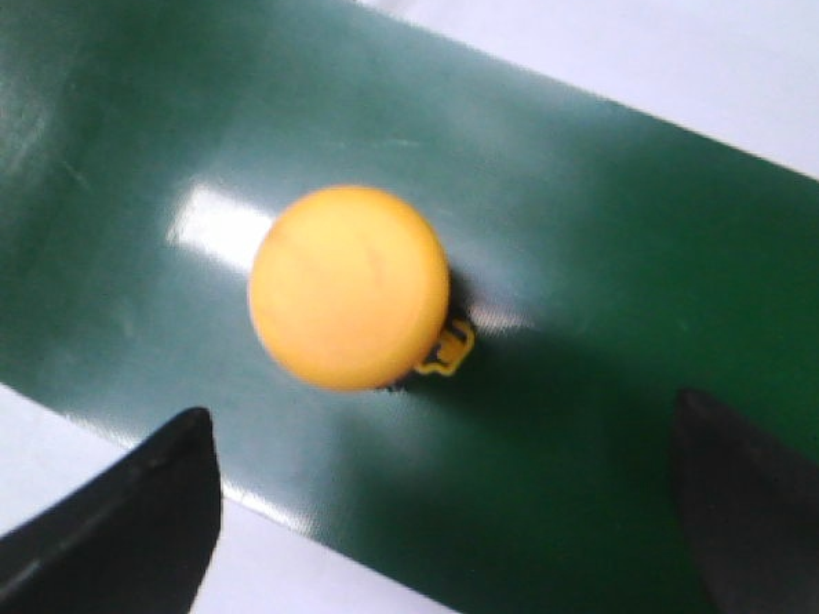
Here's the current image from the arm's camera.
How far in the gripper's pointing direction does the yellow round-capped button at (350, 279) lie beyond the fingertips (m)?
~0.017 m

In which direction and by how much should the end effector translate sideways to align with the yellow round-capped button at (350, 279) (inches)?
0.7 in left

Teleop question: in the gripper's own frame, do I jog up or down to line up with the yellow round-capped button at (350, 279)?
up

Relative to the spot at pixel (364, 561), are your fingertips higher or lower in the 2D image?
higher

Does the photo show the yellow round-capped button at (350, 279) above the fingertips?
yes

